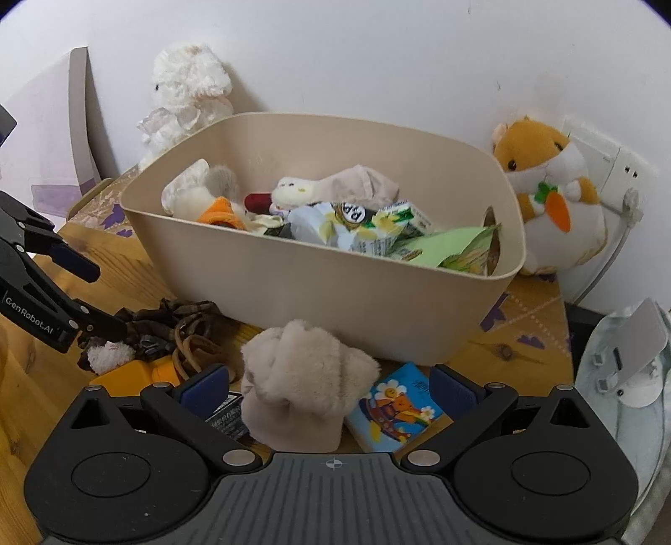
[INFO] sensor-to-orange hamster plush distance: 23.5 centimeters
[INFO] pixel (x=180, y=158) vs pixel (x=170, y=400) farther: pixel (x=180, y=158)
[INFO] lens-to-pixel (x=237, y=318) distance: 24.8 centimeters
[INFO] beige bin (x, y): (x=336, y=294)
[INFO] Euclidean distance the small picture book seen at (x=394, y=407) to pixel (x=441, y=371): 9.3 centimeters
